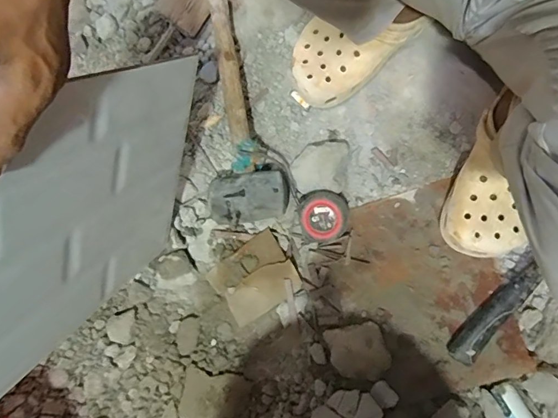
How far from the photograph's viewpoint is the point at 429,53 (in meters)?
0.531

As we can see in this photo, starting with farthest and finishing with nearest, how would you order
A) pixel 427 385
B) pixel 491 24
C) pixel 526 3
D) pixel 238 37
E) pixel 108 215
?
pixel 238 37 → pixel 427 385 → pixel 108 215 → pixel 491 24 → pixel 526 3

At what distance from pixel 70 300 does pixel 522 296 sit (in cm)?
47.5

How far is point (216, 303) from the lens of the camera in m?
0.569

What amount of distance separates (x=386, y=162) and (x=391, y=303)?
0.589 ft

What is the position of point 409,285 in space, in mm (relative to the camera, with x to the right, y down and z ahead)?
(167, 93, 531)

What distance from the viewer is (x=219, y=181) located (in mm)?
530

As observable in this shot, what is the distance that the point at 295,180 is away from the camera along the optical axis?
1.818 ft

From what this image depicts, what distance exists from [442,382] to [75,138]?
0.478 m

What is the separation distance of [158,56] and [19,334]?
0.395 meters

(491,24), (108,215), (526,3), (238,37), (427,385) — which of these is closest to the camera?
(526,3)

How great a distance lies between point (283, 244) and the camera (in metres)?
0.563

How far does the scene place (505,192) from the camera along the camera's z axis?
1.541 feet

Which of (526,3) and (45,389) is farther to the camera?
(45,389)

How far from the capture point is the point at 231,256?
565 millimetres

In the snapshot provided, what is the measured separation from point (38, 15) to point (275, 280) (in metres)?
0.398

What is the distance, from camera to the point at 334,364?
0.526 meters

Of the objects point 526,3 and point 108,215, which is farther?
point 108,215

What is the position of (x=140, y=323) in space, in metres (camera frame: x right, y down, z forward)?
(-0.170, 0.139, 0.566)

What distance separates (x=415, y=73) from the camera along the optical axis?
1.738 feet

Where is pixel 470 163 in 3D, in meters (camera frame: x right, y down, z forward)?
(0.232, -0.056, 0.484)

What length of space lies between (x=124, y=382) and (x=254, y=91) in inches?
15.91

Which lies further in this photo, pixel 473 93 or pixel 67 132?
pixel 473 93
